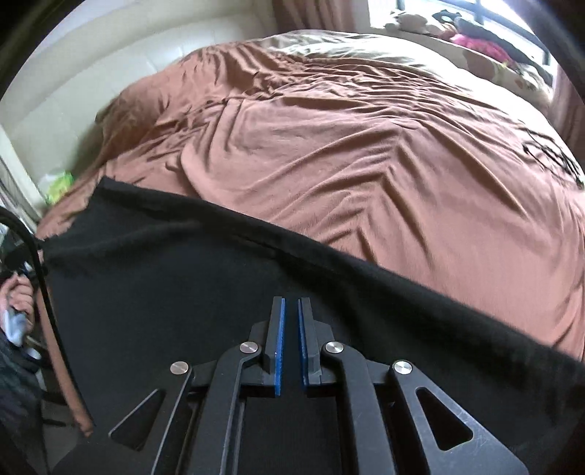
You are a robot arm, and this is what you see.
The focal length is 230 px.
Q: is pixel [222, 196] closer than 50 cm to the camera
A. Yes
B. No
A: A.
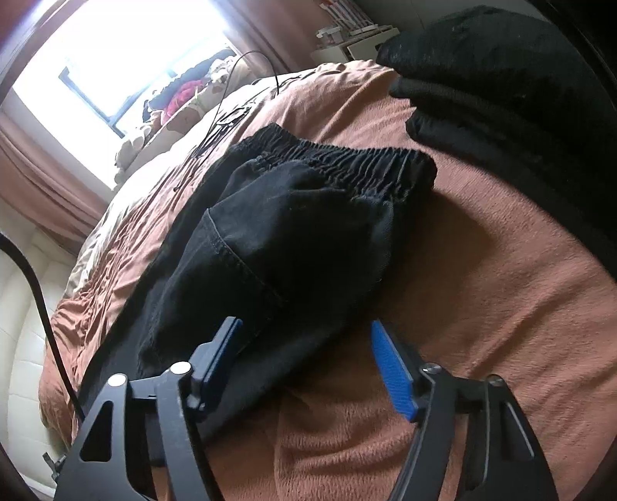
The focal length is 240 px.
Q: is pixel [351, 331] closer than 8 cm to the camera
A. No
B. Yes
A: A.
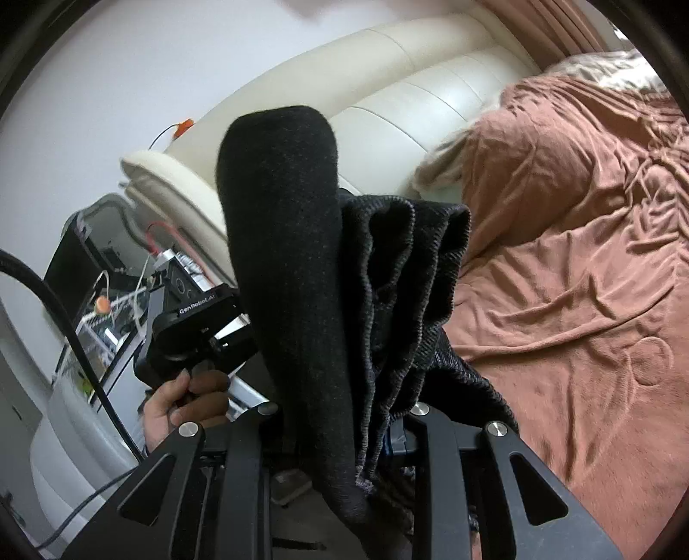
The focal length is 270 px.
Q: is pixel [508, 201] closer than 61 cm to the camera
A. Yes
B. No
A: A.
